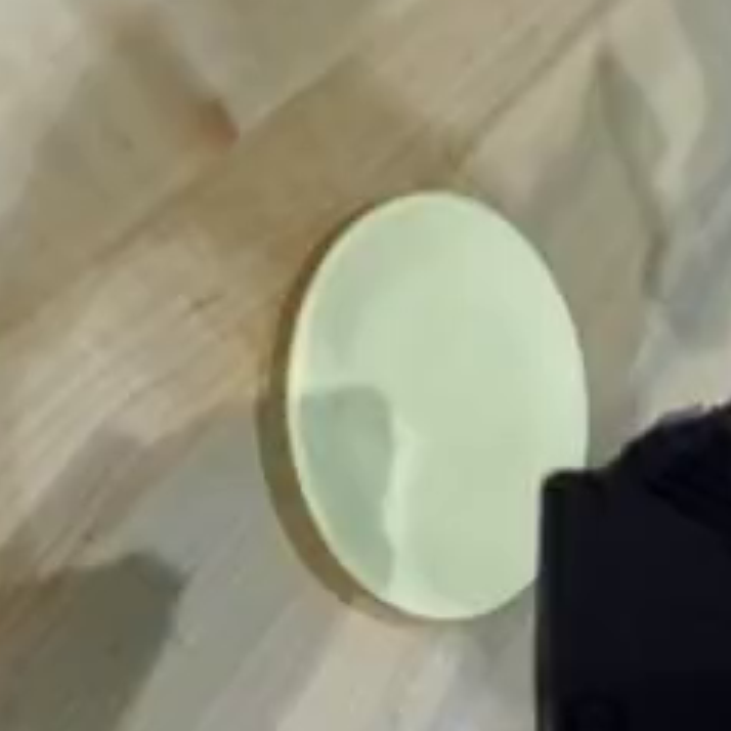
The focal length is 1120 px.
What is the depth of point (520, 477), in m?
0.33
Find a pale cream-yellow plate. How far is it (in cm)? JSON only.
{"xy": [437, 406], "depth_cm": 30.6}
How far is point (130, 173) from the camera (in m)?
0.24
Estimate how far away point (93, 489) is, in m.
0.23
